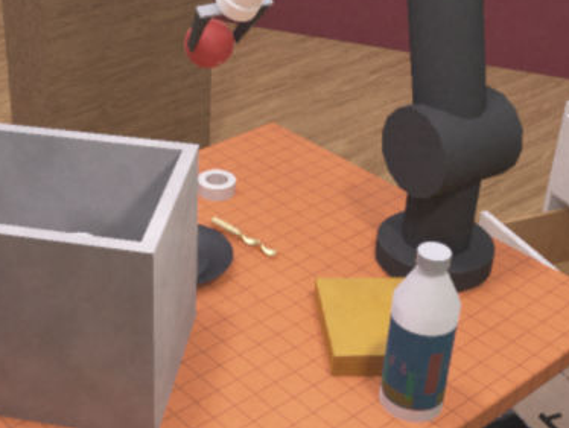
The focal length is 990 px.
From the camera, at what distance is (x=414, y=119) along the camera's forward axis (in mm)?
1120

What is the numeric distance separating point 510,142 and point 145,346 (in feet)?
1.614

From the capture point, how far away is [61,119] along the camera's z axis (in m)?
2.756

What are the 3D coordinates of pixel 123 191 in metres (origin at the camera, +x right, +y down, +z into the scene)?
(-0.169, -0.024, 1.039)

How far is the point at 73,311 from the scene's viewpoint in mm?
891

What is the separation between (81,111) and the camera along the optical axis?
2.795 m

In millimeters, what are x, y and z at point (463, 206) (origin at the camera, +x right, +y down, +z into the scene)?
(202, -9, 1172)

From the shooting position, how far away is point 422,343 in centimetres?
96.2

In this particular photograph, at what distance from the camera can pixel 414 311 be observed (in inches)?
37.40

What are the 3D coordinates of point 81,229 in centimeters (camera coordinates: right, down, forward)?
(-22.1, 1.7, 107.2)

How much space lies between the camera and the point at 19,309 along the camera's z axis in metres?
0.899

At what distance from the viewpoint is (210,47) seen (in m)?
1.529

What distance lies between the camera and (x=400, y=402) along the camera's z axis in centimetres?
100.6
